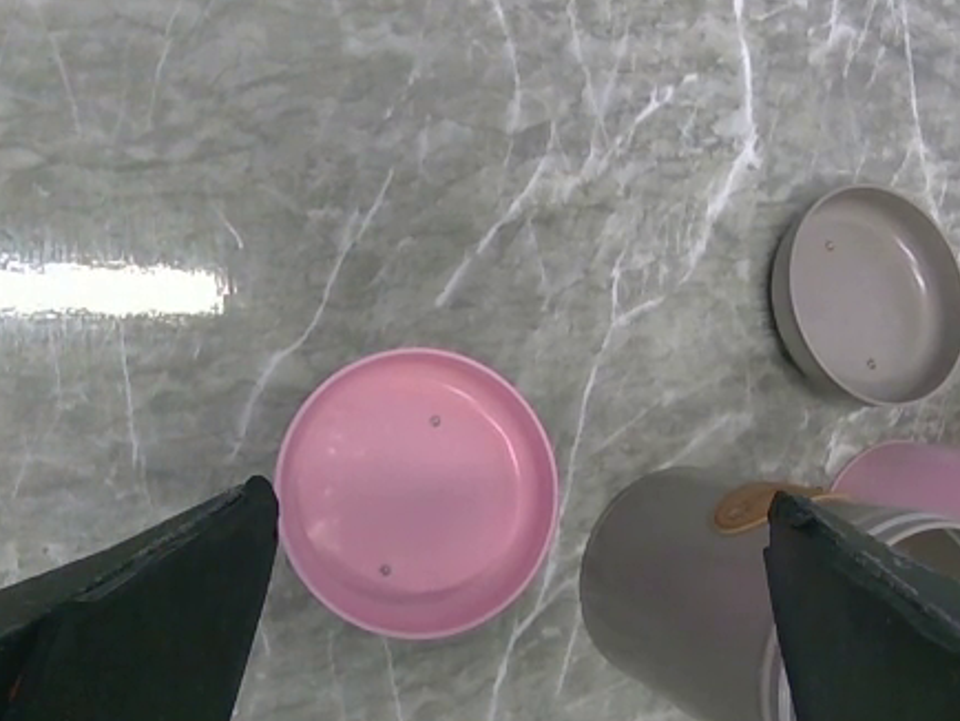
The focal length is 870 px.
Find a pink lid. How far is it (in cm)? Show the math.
Position in the image: (416, 492)
Edge pixels: (398, 349), (437, 639)
Size in pixels = sqrt((437 - 398)^2 + (639 - 349)^2) = 293 px
Actual size: about 11.4 cm
Depth = focal length * actual size / size in pixels = 870 * 11.4 / 293 = 33.8 cm
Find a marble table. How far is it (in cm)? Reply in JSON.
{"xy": [180, 91], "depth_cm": 32.1}
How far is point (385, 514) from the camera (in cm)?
34.9
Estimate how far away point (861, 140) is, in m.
0.45
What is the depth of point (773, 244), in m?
0.43
